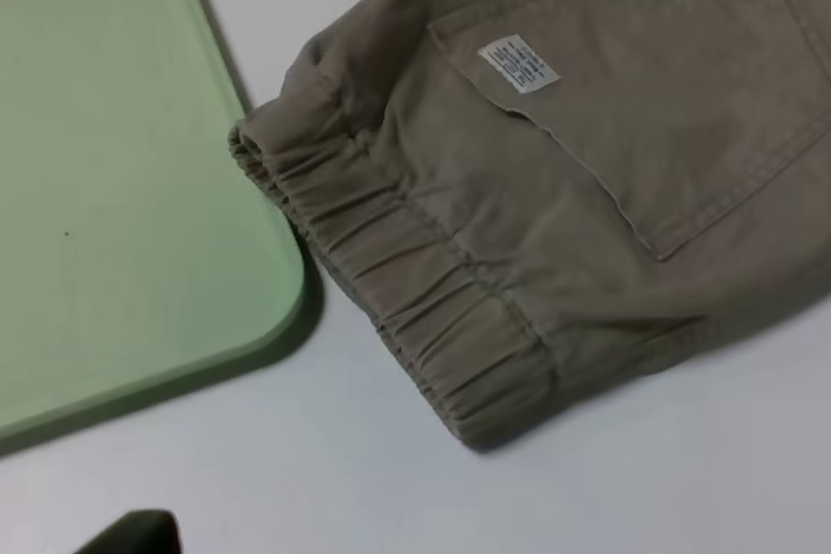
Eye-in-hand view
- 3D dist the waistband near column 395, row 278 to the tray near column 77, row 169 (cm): 15.8
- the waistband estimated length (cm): 16.3
